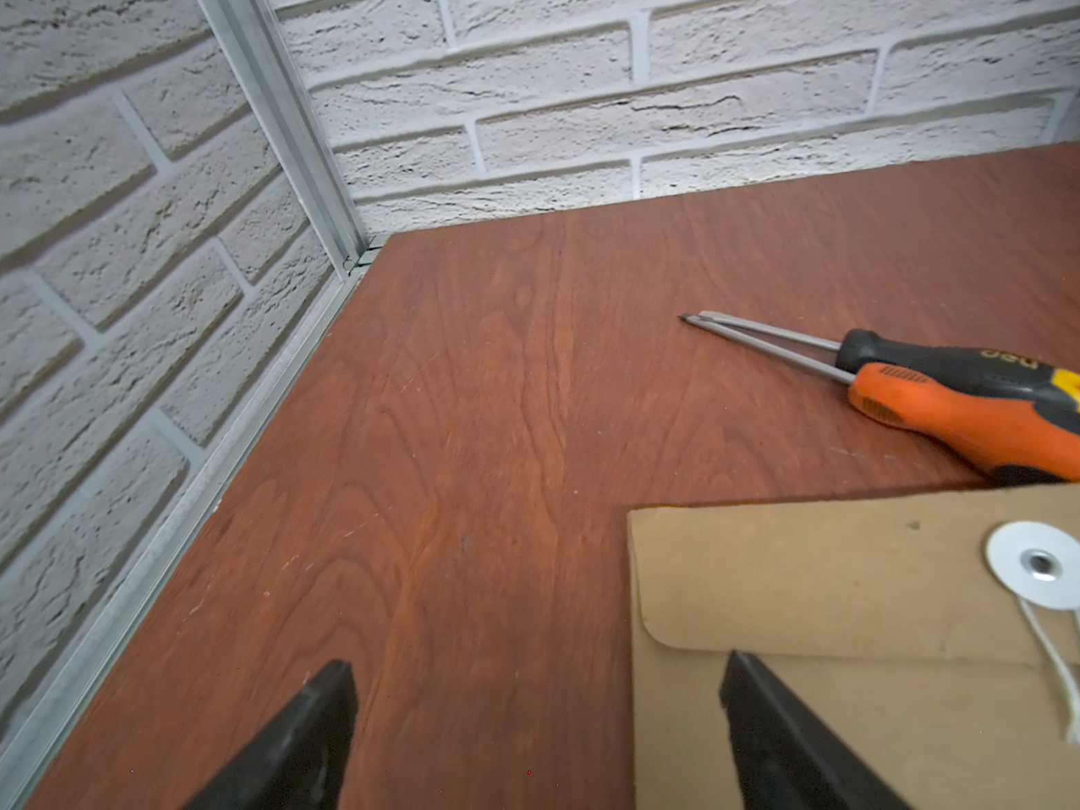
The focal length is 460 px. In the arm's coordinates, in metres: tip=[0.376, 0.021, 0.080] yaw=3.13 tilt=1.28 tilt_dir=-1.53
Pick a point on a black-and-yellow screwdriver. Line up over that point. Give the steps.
Black-and-yellow screwdriver: pixel (988, 373)
Spot straight below the gripper: (588, 760)
Error right in the picture ≈ 0.173 m
Error up in the picture ≈ 0.109 m
Picture right, in the arm's axes = (cos(yaw), sin(yaw)) = (cos(3.13), sin(3.13)) = (-1.000, 0.012)
Picture up, in the arm's axes = (-sin(yaw), cos(yaw)) = (-0.012, -1.000)
Move = error right · picture right + error up · picture up = 0.173 · (-1.000, 0.012) + 0.109 · (-0.012, -1.000) = (-0.174, -0.107) m
Goal = tip + move = (0.376, 0.021) + (-0.174, -0.107) = (0.202, -0.086) m
Distance to move = √((-0.174)² + (-0.107)²) = 0.204 m
Already lined up (within 0.02 m)? 0.204 ≥ 0.02, so no
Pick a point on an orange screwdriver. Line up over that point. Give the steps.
Orange screwdriver: pixel (1029, 442)
Spot straight below the gripper: (588, 760)
Error right in the picture ≈ 0.168 m
Error up in the picture ≈ 0.078 m
Picture right, in the arm's axes = (cos(yaw), sin(yaw)) = (cos(3.13), sin(3.13)) = (-1.000, 0.012)
Picture up, in the arm's axes = (-sin(yaw), cos(yaw)) = (-0.012, -1.000)
Move = error right · picture right + error up · picture up = 0.168 · (-1.000, 0.012) + 0.078 · (-0.012, -1.000) = (-0.169, -0.076) m
Goal = tip + move = (0.376, 0.021) + (-0.169, -0.076) = (0.207, -0.055) m
Distance to move = √((-0.169)² + (-0.076)²) = 0.185 m
Already lined up (within 0.02 m)? 0.185 ≥ 0.02, so no
